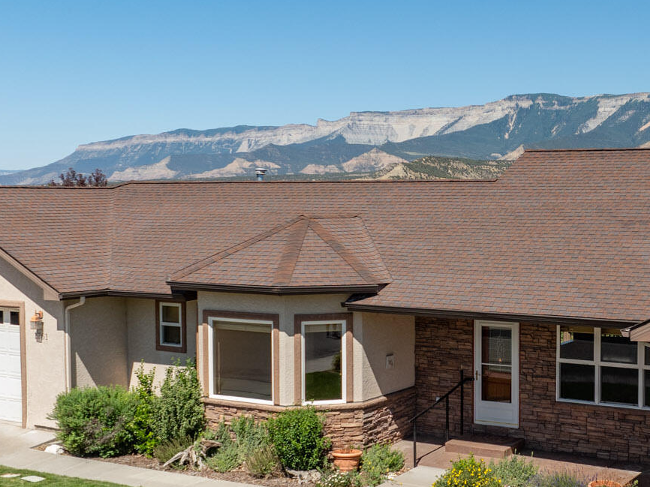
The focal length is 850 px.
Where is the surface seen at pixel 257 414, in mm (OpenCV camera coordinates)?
(-1152, 3099, 15885)

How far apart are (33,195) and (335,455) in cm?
1112

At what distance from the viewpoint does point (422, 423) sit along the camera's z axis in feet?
54.3

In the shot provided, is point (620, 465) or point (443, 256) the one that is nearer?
point (620, 465)

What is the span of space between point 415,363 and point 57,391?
7082 millimetres

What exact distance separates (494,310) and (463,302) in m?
0.70

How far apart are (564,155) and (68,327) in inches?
432

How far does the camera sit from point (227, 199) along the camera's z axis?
2155 cm

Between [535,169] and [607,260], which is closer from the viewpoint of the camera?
[607,260]

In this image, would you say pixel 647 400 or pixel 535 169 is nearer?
pixel 647 400

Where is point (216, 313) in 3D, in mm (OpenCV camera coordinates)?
(-1906, 1297, 16375)

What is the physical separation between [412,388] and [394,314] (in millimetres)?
2066

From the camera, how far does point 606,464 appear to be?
13998mm

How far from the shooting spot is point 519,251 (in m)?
15.9

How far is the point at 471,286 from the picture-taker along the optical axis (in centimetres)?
1521

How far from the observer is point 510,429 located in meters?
15.3

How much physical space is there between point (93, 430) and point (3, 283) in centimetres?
396

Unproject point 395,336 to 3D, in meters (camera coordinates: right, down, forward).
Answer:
(1.38, 1.78, 16.27)

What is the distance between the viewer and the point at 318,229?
17.8 meters

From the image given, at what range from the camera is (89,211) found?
21911mm

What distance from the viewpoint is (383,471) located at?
14.8 meters
